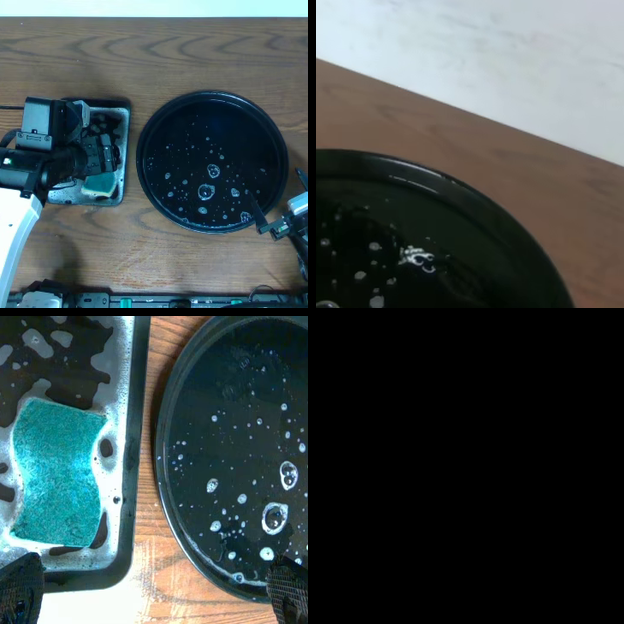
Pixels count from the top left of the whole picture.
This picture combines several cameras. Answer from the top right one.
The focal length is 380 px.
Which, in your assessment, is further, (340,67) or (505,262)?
(340,67)

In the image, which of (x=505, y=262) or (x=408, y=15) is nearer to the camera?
(x=505, y=262)

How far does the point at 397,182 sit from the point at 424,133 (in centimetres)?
14.5

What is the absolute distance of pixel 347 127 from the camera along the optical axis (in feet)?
1.65

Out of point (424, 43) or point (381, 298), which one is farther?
point (424, 43)

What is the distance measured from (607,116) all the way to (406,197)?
32.6cm

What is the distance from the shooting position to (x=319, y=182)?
1.245ft

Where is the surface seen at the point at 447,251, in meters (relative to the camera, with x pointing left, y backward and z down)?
(0.021, -0.343, 0.087)

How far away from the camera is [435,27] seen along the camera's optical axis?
596mm

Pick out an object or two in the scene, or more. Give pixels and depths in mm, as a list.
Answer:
- white wall (531,32): 551 mm

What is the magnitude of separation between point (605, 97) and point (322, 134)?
390 millimetres

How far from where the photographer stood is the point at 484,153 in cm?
53.3

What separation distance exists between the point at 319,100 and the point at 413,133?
0.16m

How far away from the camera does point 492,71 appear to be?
1.945 feet

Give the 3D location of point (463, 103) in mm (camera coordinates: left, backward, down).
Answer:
(12, -634, -85)

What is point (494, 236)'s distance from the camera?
0.37m

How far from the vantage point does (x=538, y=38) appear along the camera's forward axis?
551 mm

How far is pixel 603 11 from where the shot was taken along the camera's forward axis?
1.674 feet
